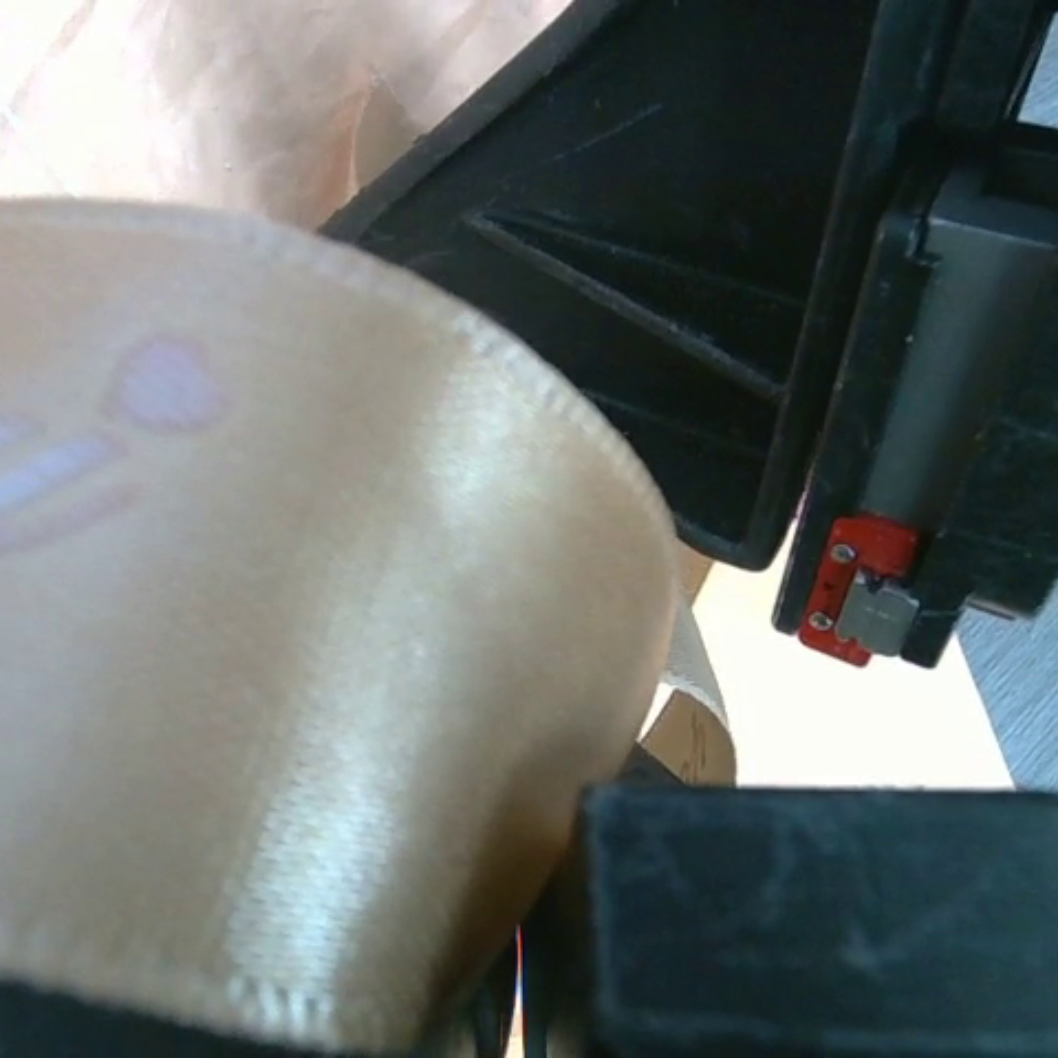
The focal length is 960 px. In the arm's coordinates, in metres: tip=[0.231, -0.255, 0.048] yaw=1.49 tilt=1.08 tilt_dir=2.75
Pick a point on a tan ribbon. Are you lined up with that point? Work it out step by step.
Tan ribbon: pixel (133, 556)
Spot straight below the gripper: (506, 649)
Error right in the image ≈ -0.066 m
Error up in the image ≈ 0.005 m
Image right, in the arm's axes = (cos(yaw), sin(yaw)) = (cos(1.49), sin(1.49)) = (0.081, 0.997)
Image up, in the arm's axes = (-sin(yaw), cos(yaw)) = (-0.997, 0.081)
Move = error right * image right + error up * image up = -0.066 * (0.081, 0.997) + 0.005 * (-0.997, 0.081) = (-0.010, -0.065) m
Goal = tip + move = (0.231, -0.255) + (-0.010, -0.065) = (0.221, -0.320) m
Length of the move = sqrt((-0.010)^2 + (-0.065)^2) = 0.066 m
Lined up (within 0.02 m)? 0.066 >= 0.02, so no
